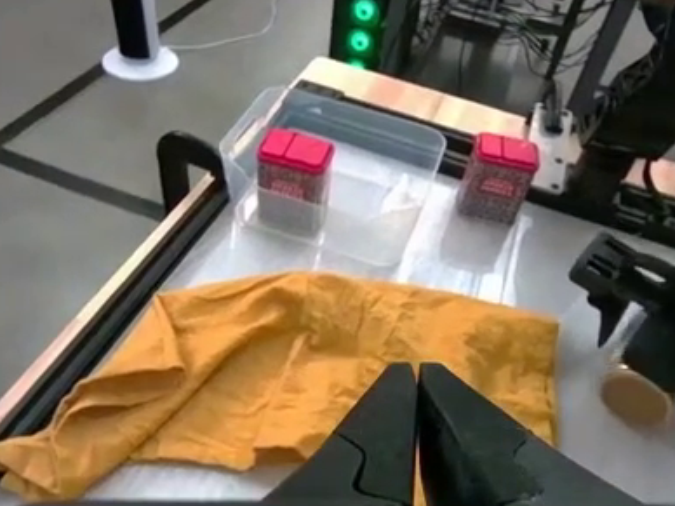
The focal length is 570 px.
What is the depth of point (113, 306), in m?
0.464
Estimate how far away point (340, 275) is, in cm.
49.5
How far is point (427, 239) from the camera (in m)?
0.587
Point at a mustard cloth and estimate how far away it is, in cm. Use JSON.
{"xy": [242, 369], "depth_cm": 44.7}
